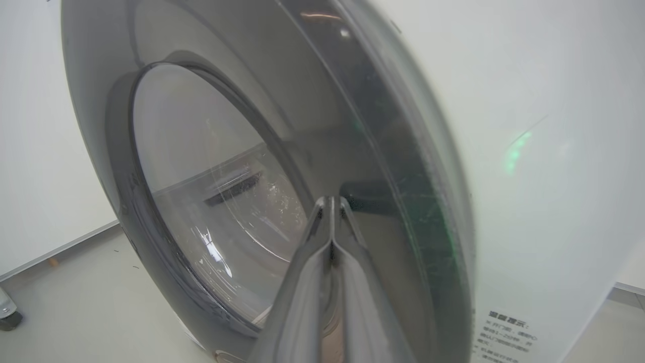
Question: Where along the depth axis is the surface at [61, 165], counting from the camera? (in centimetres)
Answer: About 76.0 centimetres.

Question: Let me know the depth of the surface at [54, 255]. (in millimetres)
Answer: About 801 millimetres.

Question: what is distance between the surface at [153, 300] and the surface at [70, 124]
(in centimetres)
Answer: About 61.5 centimetres.

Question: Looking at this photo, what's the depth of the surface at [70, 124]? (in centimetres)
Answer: About 75.3 centimetres.

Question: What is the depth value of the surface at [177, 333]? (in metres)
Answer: About 0.588 metres.

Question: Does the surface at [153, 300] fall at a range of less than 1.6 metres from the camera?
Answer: Yes.

